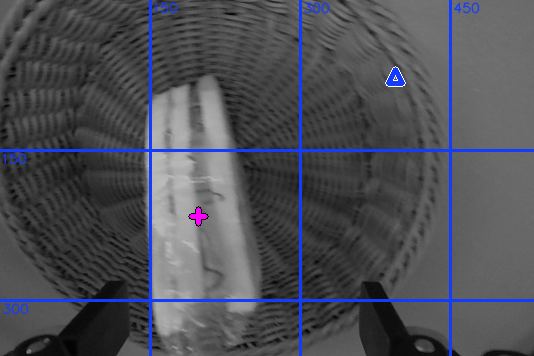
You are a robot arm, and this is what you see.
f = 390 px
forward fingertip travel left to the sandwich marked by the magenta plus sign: 49 mm.
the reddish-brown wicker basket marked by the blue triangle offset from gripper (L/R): 81 mm right.
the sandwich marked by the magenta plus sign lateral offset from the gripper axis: 29 mm left.
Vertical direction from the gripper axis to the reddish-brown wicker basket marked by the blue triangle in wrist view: Up.
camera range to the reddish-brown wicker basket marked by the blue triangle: 225 mm.
